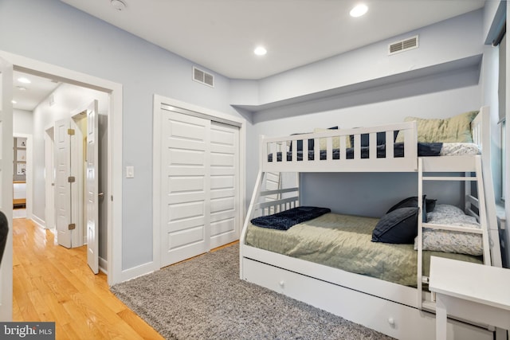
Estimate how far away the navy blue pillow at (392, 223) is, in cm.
161.9
